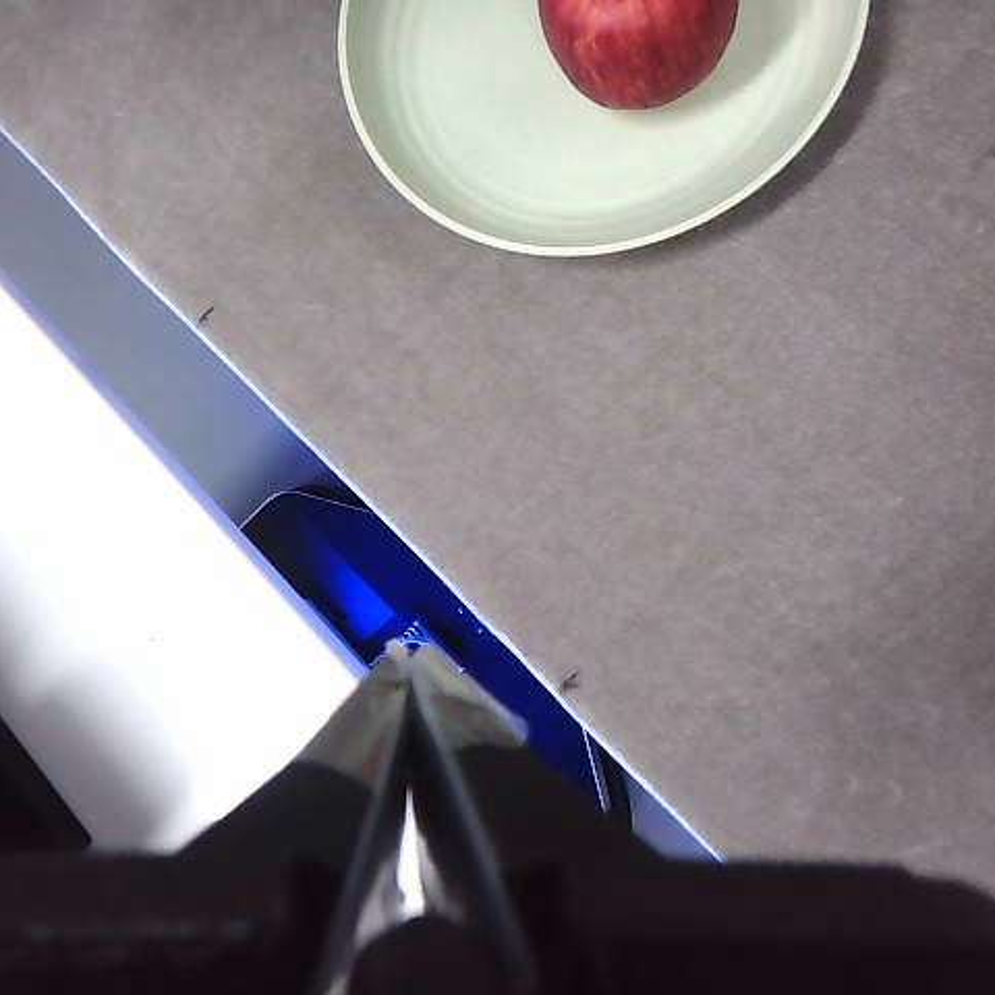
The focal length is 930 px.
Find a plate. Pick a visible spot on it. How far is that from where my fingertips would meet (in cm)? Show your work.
Where the fingertips would meet: pixel (411, 674), depth ≈ 13.4 cm
Plate: pixel (500, 146), depth ≈ 38.6 cm
Forward = object depth − fingertip depth = 38.6 − 13.4 = 25.2 cm
Right of the fingertips ≈ 3.6 cm
Down from the fingertips ≈ -16.9 cm
Straight-line distance = √(forward² + right² + down²) = √(25.2² + 3.6² + (-16.9)²) = 30.6 cm
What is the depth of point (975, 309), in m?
0.338
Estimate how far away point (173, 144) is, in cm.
42.2
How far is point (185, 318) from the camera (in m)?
0.411
